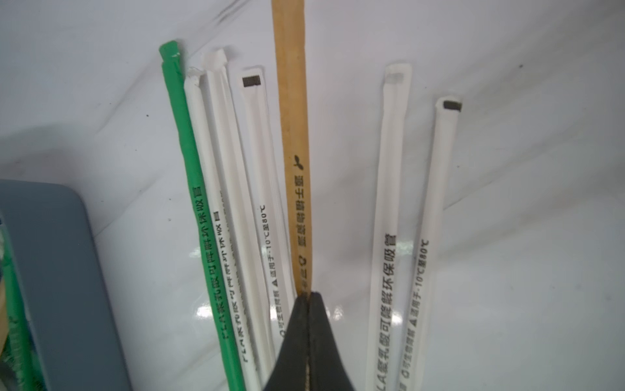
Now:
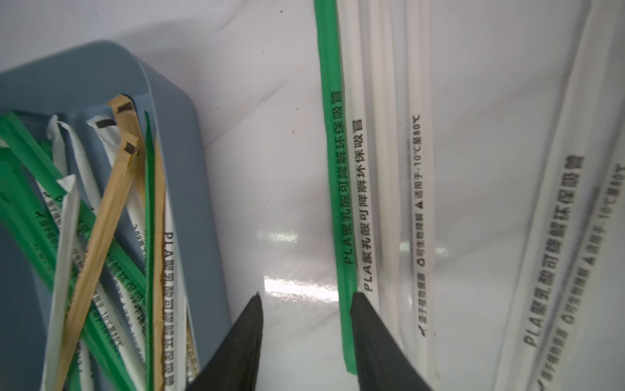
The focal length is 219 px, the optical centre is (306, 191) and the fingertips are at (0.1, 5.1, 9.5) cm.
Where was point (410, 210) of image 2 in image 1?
[269, 288]
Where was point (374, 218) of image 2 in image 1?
[240, 296]
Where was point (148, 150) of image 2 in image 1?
[8, 264]
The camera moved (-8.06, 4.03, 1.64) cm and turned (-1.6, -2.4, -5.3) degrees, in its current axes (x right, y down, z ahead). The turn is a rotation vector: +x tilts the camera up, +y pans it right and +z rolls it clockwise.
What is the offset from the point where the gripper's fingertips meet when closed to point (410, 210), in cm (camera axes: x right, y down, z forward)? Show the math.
Same point in image 1: (269, 288)
Lens distortion: small
Corrected for the turn = (269, 288) rotated by (1.6, 2.4, 5.3) degrees = (270, 277)
Parallax in x = 270 - 410 = -140 px
Pixels from centre = 270 - 306 = -36 px
Depth = (focal length × move right - pixels from centre × move ahead) / parallax = (219 × (-8.06) - (-36) × 1.64) / (-140) = (-1765.14 - (-59.04)) / (-140) = -1706.1 / (-140) = 12.2 cm
Right of the camera = (x - centre x) × depth / focal length = (410 - 306) × 12.2 / 219 = 5.8 cm
Down from the camera = (y - centre y) × depth / focal length = (210 - 191) × 12.2 / 219 = 1.1 cm
From the fingertips = (right, down, depth) - fingertips = (5.8, 1.1, 12.2) - (0.1, 5.1, 9.5) = (5.7, -4.0, 2.7) cm
If I closed now, would that point be between the fingertips? no
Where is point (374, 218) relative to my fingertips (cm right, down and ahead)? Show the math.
Same point in image 1: (240, 296)
Lens distortion: small
Corrected for the turn = (240, 296) rotated by (1.6, 2.4, 5.3) degrees = (242, 281)
Parallax in x = 242 - 374 = -132 px
Pixels from centre = 242 - 306 = -64 px
Depth = (focal length × move right - pixels from centre × move ahead) / parallax = (219 × (-8.06) - (-64) × 1.64) / (-132) = (-1765.14 - (-104.96)) / (-132) = -1660.18 / (-132) = 12.6 cm
Right of the camera ≈ 3.9 cm
Down from the camera ≈ 1.4 cm
From the fingertips = (right, down, depth) - fingertips = (3.9, 1.4, 12.6) - (0.1, 5.1, 9.5) = (3.8, -3.7, 3.1) cm
If I closed now, would that point be between the fingertips? no
